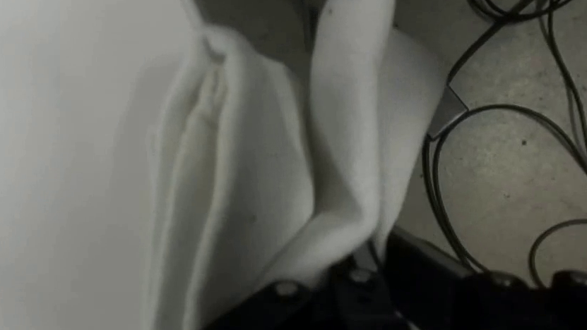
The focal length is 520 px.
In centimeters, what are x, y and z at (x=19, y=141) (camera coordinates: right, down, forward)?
(-10.5, -0.9, 19.6)

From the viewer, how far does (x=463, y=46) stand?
0.94 metres

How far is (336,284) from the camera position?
0.13m

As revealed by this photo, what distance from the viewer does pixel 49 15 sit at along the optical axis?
18.5cm

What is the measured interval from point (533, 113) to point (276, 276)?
934 mm

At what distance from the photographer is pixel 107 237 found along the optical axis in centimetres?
19.8

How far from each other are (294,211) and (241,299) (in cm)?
2.9

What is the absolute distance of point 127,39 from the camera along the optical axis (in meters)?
0.18

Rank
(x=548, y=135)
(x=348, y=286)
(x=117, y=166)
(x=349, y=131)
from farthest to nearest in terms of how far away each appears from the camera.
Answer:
(x=548, y=135)
(x=117, y=166)
(x=349, y=131)
(x=348, y=286)

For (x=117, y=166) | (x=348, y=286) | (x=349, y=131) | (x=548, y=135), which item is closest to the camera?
(x=348, y=286)

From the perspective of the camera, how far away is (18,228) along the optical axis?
0.20 m

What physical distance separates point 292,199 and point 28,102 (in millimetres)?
113

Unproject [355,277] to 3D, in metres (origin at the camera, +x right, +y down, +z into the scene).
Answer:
(0.015, 0.028, 0.127)

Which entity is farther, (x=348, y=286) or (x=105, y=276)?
(x=105, y=276)

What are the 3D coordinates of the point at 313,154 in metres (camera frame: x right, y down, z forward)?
(0.006, -0.003, 0.158)

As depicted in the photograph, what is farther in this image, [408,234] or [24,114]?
[24,114]

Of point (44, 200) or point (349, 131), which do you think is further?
point (44, 200)

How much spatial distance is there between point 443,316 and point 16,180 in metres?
0.16

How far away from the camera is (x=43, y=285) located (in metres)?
0.20

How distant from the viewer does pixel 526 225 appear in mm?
982

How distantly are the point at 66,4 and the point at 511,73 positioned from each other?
35.61 inches

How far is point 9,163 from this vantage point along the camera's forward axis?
197mm

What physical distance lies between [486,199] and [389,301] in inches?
36.76
